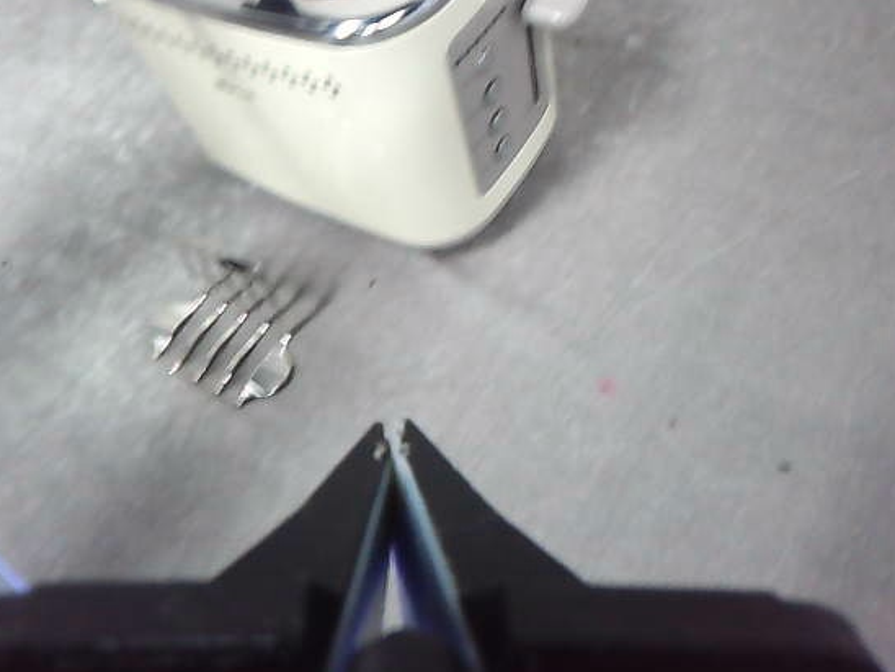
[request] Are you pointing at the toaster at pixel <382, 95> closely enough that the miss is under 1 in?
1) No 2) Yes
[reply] 1)
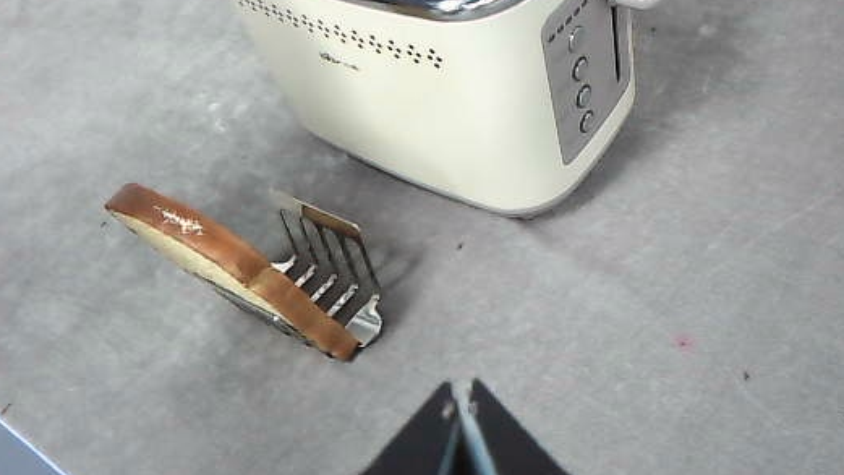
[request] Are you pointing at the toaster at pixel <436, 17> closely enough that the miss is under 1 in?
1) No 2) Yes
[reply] 1)
